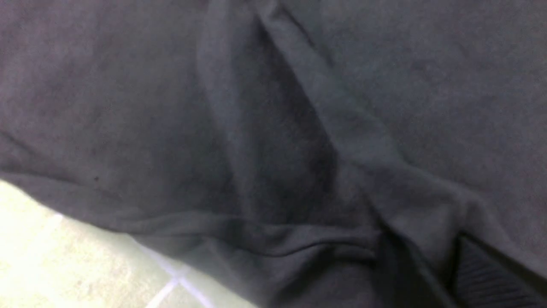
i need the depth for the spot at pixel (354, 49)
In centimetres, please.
Somewhere near 13.9 cm.

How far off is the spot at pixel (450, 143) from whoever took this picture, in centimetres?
Depth: 13.2 cm.

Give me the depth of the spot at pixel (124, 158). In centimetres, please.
Estimated at 14.3 cm.

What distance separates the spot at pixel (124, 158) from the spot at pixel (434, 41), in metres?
Roughly 0.119 m.

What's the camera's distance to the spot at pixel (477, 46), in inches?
The camera is 5.3 in from the spot at pixel (477, 46).

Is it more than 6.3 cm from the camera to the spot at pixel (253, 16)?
Yes

